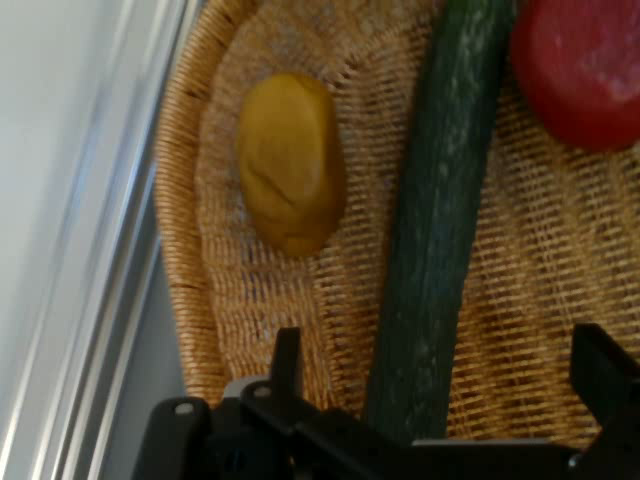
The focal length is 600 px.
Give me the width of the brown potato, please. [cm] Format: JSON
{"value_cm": 5.1}

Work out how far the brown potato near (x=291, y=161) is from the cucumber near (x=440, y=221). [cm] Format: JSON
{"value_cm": 7.5}

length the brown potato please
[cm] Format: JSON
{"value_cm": 9.1}

